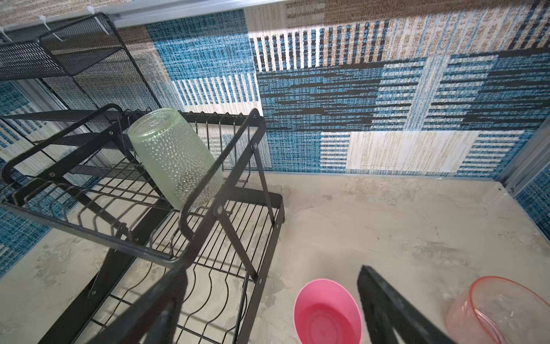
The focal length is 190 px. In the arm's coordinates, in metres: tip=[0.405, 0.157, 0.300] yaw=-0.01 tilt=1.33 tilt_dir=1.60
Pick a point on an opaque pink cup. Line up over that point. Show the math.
Opaque pink cup: at (327, 312)
Going straight down, the gripper lands: below the picture
Error right in the picture ≈ 0.049 m
Error up in the picture ≈ 0.056 m
Picture right, in the arm's axes = (cos(yaw), sin(yaw)) = (cos(-0.01), sin(-0.01)) = (1.000, -0.010)
Picture up, in the arm's axes = (-sin(yaw), cos(yaw)) = (0.010, 1.000)
Move = error right · picture right + error up · picture up = 0.049 · (1.000, -0.010) + 0.056 · (0.010, 1.000) = (0.050, 0.056) m
Target = tip + move = (0.405, 0.157) + (0.050, 0.056) = (0.455, 0.213) m
Length of the move = √(0.050² + 0.056²) = 0.075 m
Lined up before the move (within 0.02 m)? 0.075 ≥ 0.02, so no
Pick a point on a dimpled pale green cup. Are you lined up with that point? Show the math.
Dimpled pale green cup: at (175, 158)
Going straight down, the gripper lands: below the picture
Error right in the picture ≈ -0.102 m
Error up in the picture ≈ 0.124 m
Picture right, in the arm's axes = (cos(yaw), sin(yaw)) = (cos(-0.01), sin(-0.01)) = (1.000, -0.010)
Picture up, in the arm's axes = (-sin(yaw), cos(yaw)) = (0.010, 1.000)
Move = error right · picture right + error up · picture up = -0.102 · (1.000, -0.010) + 0.124 · (0.010, 1.000) = (-0.101, 0.125) m
Target = tip + move = (0.405, 0.157) + (-0.101, 0.125) = (0.304, 0.282) m
Length of the move = √((-0.101)² + 0.125²) = 0.161 m
Lined up (within 0.02 m)? 0.161 ≥ 0.02, so no
